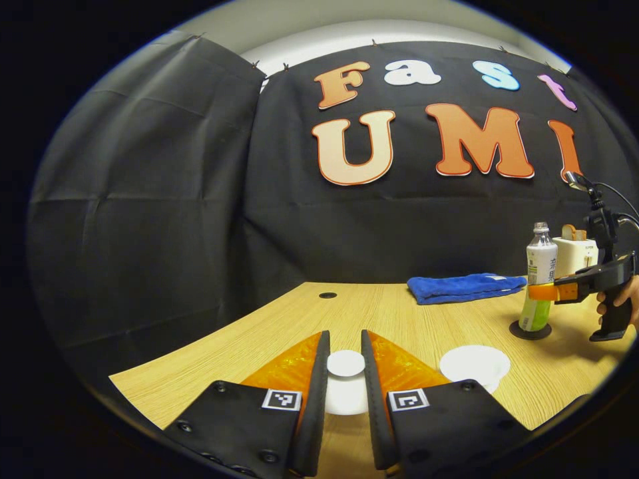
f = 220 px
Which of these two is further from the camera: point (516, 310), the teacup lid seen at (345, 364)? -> point (516, 310)
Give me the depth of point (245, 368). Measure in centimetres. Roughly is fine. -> 26
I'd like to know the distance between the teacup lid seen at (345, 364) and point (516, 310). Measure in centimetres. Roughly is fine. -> 52
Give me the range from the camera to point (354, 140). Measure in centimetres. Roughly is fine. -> 73
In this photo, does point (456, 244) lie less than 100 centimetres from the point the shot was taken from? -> Yes.
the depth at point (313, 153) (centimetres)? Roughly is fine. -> 81
